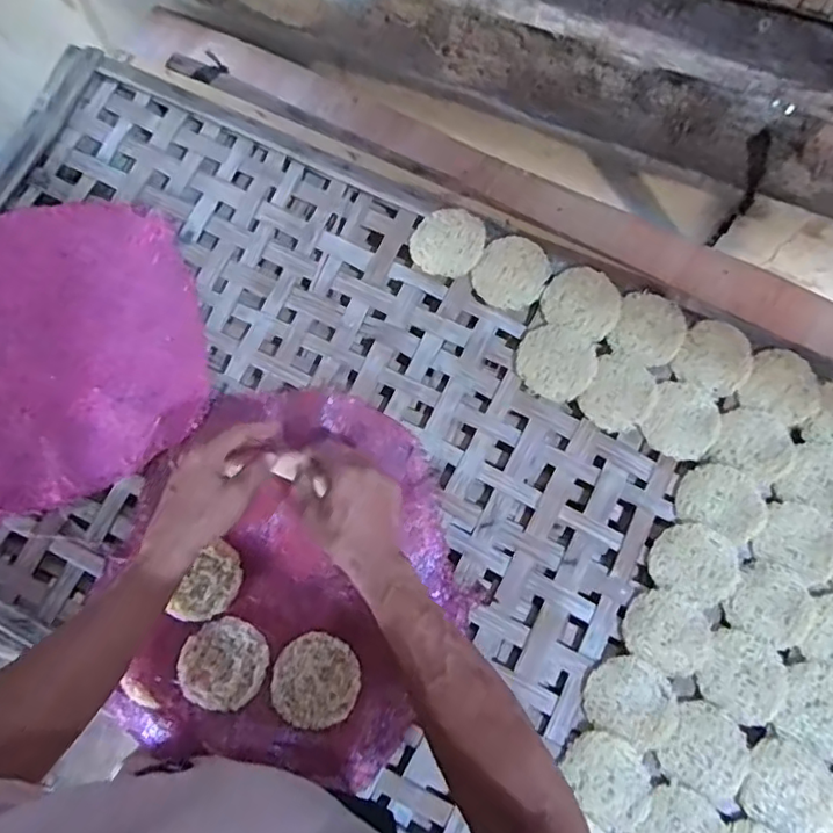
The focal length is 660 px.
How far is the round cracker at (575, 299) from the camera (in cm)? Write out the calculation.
Opposite edges: (545, 287), (619, 314)
Physical size: about 8.5 cm
Apparent size = sqrt((619 - 545)^2 + (314 - 287)^2) = 79 px
Depth = focal length * physical size / apparent size = 660 * 8.5 / 79 = 71.0 cm
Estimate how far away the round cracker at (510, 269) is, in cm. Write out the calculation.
Opposite edges: (531, 241), (491, 306)
Physical size: about 8.4 cm
Apparent size = sqrt((531 - 491)^2 + (306 - 241)^2) = 76 px
Depth = focal length * physical size / apparent size = 660 * 8.4 / 76 = 72.9 cm
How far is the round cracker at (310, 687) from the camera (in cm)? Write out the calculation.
Opposite edges: (315, 631), (315, 731)
Physical size: about 9.1 cm
Apparent size = 731 - 631 = 100 px
Depth = focal length * physical size / apparent size = 660 * 9.1 / 100 = 60.1 cm
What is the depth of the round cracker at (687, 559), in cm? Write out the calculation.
Opposite edges: (646, 564), (740, 564)
Physical size: about 9.1 cm
Apparent size = 740 - 646 = 94 px
Depth = focal length * physical size / apparent size = 660 * 9.1 / 94 = 63.9 cm
